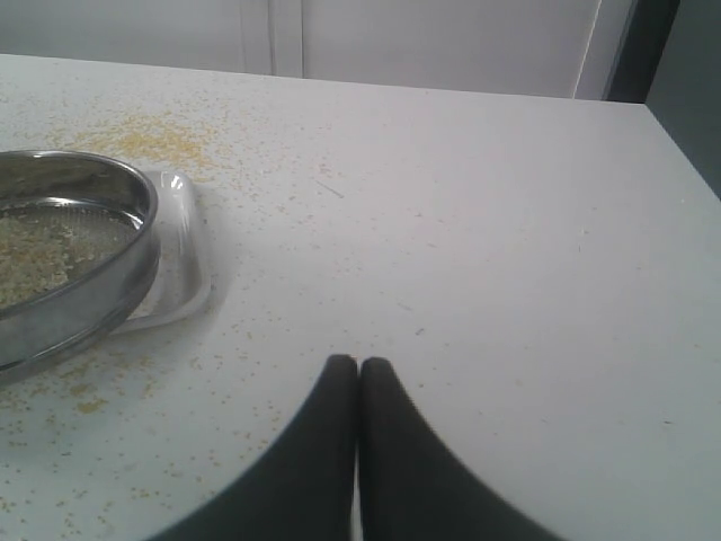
Operator: Answer left or right: which side of the hand is the white tray at (178, 292) on in the photo?
Robot: left
Operator: Give the horizontal direction the sieve has to move in to be centred in the image.
Robot: right
Operator: Would moving the gripper ahead by 4.5 inches leave its fingertips short of the sieve? (yes/no)
Robot: yes
